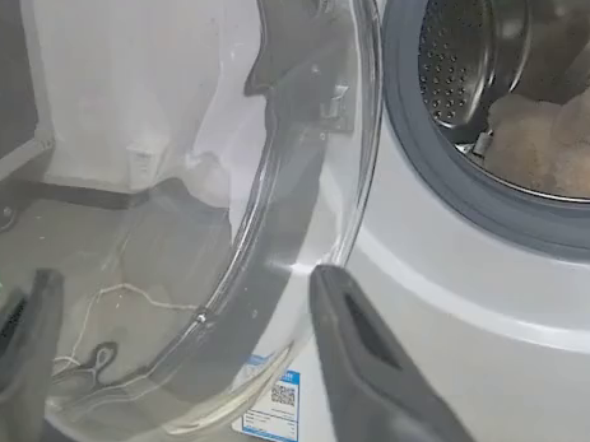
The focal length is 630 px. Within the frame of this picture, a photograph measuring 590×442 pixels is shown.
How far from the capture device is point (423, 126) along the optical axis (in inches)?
21.22

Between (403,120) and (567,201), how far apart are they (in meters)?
0.184

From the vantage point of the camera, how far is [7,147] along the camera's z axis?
0.743 ft

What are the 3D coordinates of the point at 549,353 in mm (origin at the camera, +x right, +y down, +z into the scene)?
(221, 118, 581)

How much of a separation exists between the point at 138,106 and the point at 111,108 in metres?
0.014

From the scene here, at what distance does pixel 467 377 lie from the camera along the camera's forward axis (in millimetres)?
617

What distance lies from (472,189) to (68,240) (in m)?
0.394

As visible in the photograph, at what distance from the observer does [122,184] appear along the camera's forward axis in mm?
269

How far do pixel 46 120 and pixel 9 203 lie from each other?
3.6 cm

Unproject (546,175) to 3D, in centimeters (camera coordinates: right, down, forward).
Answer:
(26.8, -4.9, 72.4)

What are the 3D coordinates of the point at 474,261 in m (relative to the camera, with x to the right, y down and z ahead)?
(0.157, 0.037, 0.583)

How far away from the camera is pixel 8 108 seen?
0.225 meters

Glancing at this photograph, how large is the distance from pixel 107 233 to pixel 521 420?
49.8 centimetres

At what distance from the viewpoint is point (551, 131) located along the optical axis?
28.96 inches

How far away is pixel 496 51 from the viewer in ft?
2.835

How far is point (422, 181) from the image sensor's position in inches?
22.31

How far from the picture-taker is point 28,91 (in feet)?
0.754
